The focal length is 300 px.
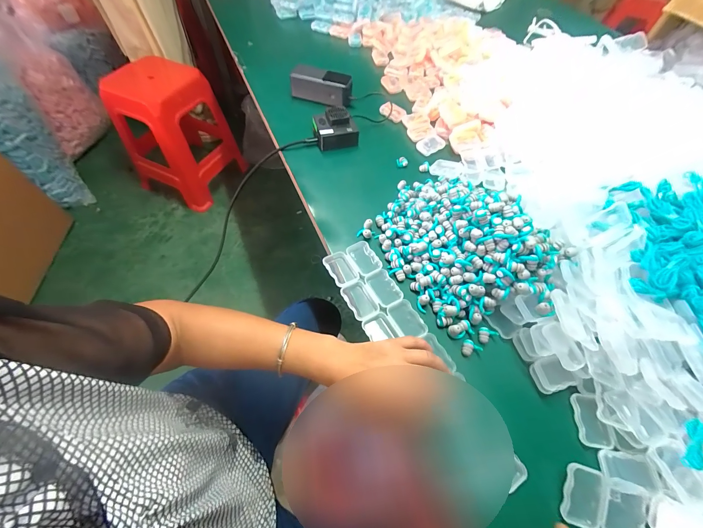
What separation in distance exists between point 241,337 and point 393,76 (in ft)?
2.353

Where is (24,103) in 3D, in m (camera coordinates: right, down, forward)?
(-1.476, -0.723, 1.344)

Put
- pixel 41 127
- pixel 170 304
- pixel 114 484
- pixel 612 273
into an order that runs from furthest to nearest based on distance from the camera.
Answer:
pixel 41 127 > pixel 612 273 > pixel 170 304 > pixel 114 484

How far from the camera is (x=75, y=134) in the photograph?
5.587 ft

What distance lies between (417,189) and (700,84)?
0.475 m

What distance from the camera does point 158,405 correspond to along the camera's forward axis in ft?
1.026

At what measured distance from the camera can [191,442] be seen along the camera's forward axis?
30.1 cm

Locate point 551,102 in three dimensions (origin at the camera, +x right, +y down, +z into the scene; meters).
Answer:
(0.380, -0.306, 0.565)

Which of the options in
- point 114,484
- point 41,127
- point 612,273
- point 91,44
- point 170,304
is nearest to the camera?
point 114,484

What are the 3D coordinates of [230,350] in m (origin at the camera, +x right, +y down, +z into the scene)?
(-0.133, 0.096, 0.330)

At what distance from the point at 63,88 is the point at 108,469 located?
7.519 feet

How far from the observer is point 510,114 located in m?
0.585

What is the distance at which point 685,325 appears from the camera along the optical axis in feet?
1.073

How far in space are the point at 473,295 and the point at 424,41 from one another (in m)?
0.710

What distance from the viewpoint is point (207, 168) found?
1.465 metres

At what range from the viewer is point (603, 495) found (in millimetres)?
308

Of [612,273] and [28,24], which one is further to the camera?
[28,24]

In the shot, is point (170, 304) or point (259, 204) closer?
point (170, 304)

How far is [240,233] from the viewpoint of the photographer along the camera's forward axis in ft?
4.555

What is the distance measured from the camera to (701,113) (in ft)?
1.537

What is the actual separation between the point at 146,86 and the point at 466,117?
1.343 m

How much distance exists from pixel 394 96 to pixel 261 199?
0.949m

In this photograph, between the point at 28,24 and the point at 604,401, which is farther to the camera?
the point at 28,24
